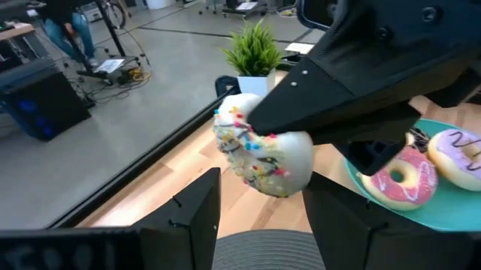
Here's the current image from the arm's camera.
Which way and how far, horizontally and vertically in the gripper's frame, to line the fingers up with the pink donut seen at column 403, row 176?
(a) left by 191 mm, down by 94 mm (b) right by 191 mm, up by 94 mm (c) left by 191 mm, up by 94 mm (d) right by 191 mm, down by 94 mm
d
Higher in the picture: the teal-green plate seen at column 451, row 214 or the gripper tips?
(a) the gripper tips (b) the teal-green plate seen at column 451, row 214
a
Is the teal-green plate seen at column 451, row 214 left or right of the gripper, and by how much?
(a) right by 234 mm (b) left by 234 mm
a
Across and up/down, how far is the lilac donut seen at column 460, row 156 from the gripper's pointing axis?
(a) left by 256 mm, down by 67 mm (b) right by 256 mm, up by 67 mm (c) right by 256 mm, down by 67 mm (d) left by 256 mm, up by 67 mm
c
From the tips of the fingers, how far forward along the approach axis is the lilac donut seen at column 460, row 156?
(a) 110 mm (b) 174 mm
b
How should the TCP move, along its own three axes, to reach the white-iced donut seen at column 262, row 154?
left by 2 mm, up by 17 mm, back by 10 mm
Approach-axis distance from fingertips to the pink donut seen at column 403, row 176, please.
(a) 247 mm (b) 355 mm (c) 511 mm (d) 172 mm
d
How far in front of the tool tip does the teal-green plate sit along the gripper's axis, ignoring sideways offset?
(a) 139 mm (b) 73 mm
a
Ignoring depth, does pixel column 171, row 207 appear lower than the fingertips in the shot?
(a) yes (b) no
a
